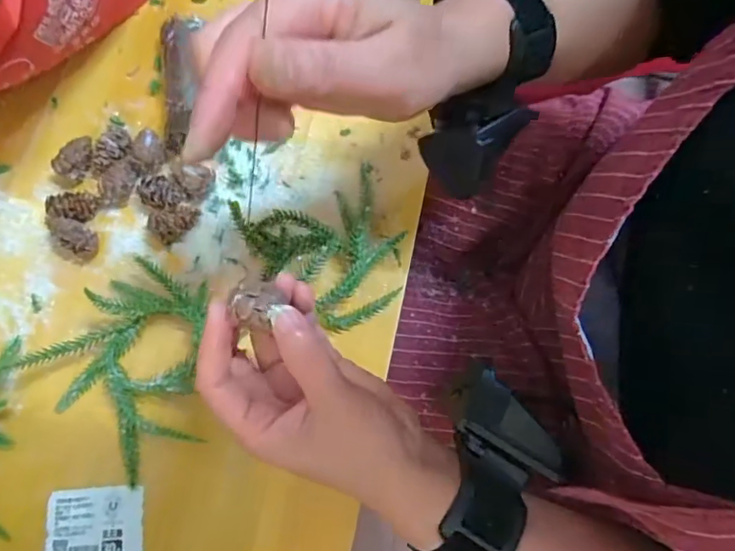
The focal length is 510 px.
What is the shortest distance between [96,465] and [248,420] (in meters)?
0.151

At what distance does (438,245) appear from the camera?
0.436m

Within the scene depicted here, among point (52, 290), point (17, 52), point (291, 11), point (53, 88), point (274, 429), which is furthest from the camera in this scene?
point (53, 88)

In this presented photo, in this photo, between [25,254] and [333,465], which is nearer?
[333,465]

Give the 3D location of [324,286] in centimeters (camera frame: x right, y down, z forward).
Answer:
(-3.0, 0.7, 35.3)

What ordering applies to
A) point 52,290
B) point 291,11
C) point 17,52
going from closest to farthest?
point 291,11 < point 17,52 < point 52,290

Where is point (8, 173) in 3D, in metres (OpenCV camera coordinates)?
(-0.271, -0.077, 0.368)

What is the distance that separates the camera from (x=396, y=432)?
0.817ft

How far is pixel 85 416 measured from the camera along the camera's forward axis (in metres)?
0.323

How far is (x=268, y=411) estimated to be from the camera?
0.243 meters

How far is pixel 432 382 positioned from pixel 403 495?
141 millimetres

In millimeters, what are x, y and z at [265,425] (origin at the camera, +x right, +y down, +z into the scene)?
(-47, 69, 238)

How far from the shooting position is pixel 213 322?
0.752ft

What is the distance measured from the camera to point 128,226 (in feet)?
1.174

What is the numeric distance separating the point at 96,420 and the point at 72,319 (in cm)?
7.1

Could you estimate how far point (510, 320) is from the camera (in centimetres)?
41.1

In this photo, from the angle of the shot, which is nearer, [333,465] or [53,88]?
[333,465]

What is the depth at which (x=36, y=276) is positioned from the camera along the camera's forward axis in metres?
0.345

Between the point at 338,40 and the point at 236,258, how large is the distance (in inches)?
8.43

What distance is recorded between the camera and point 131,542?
307mm

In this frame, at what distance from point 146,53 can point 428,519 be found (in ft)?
1.275

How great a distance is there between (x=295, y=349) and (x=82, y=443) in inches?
7.41

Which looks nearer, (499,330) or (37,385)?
(37,385)
